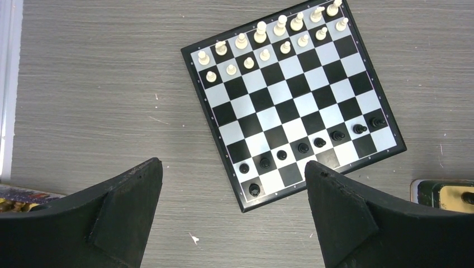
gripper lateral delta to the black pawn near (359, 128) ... 193 millimetres right
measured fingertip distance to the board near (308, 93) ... 276 millimetres
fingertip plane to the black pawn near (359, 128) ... 165 millimetres
